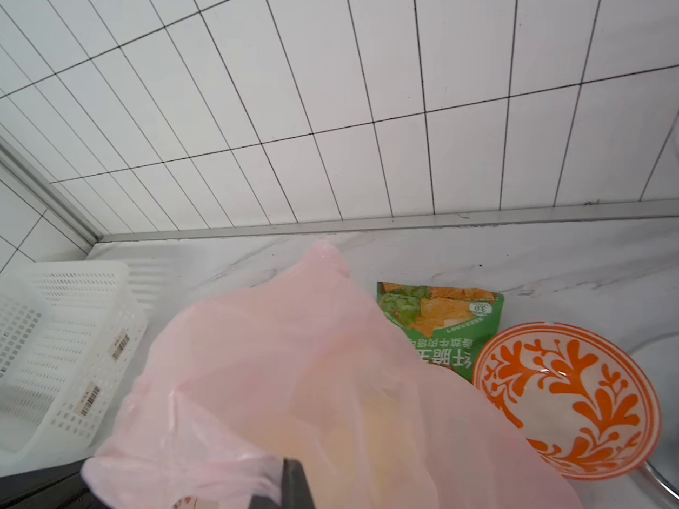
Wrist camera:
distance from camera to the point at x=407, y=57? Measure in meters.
0.395 m.
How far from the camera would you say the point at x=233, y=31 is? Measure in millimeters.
402 mm.
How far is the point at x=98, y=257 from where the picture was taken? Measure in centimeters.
71.0 cm.
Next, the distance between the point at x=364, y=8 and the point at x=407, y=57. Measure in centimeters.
6.2 cm.
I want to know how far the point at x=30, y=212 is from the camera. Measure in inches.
25.9 in.
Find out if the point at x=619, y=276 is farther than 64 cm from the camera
No.
